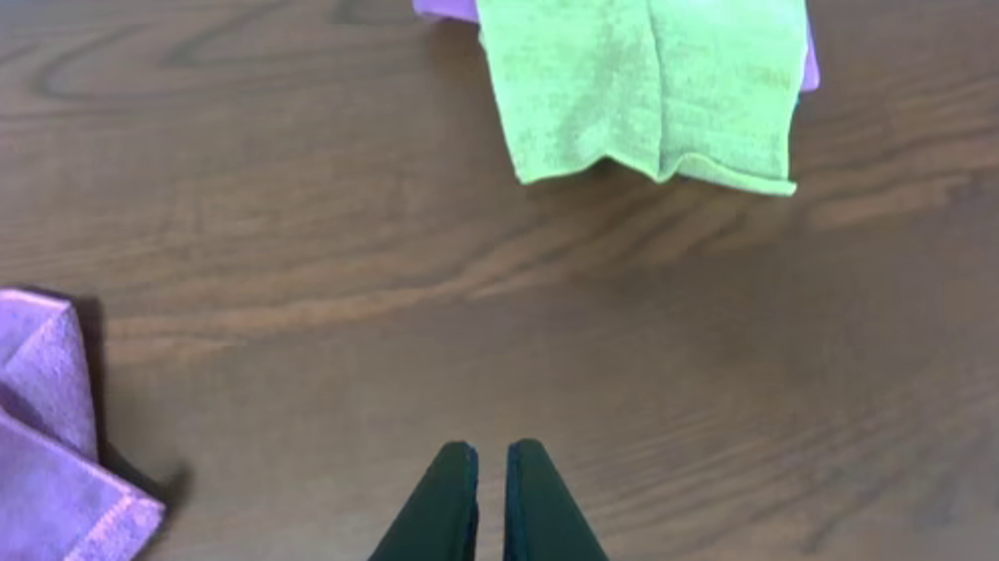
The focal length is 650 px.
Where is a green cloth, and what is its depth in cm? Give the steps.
Position in the image: (644, 13)
Edge pixels: (485, 45), (805, 45)
Apparent size = 805 - 485 = 320 px
Physical size: about 21.5 cm
Distance from the camera = focal length * physical size / apparent size = 650 * 21.5 / 320 = 43.7 cm
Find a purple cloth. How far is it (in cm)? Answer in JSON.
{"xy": [1, 529], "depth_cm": 35.6}
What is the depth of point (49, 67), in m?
0.509
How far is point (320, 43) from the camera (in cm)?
50.9
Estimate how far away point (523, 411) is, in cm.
38.0
